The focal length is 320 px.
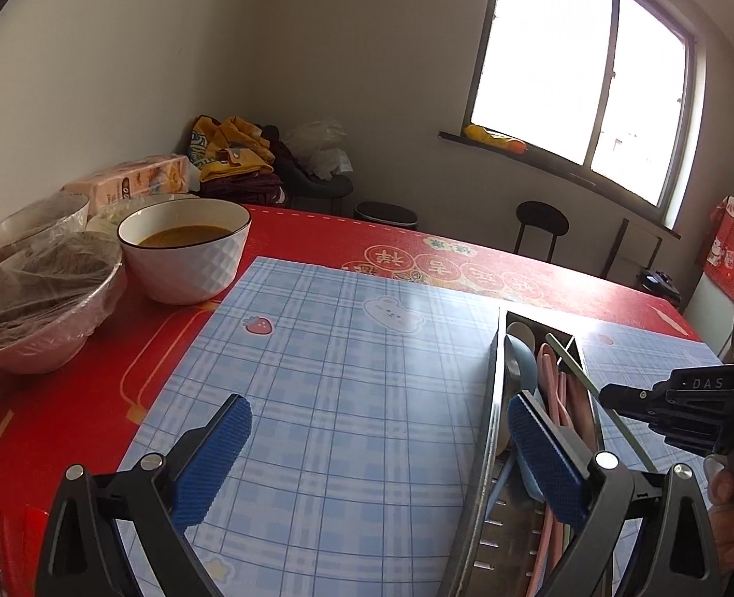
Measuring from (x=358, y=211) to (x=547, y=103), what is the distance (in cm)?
104.0

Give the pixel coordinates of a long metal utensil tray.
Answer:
[487, 425]

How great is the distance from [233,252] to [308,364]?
13.0 cm

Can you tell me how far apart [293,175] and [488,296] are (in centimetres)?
70.4

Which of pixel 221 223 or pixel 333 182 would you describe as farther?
pixel 333 182

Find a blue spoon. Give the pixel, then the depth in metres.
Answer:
(522, 368), 0.223 metres

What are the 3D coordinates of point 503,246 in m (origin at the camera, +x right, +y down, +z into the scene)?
(0.598, -0.231, 1.305)

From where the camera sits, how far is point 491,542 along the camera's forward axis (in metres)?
0.138

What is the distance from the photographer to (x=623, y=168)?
1.182 meters

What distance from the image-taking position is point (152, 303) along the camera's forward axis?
273 mm

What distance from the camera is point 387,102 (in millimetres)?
1051

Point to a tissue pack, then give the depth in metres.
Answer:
(131, 184), 0.420 metres

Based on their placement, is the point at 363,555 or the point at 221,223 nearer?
the point at 363,555

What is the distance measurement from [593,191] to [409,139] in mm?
893

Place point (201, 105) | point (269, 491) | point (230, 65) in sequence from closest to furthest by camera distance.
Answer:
point (269, 491), point (201, 105), point (230, 65)

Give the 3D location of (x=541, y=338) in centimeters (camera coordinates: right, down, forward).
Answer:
(17.8, 4.0, 29.0)

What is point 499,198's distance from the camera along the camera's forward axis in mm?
1206

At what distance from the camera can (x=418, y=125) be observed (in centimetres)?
108.9

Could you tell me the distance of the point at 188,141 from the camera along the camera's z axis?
0.731 metres

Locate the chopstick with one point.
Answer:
[577, 368]

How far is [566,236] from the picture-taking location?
1.265 metres
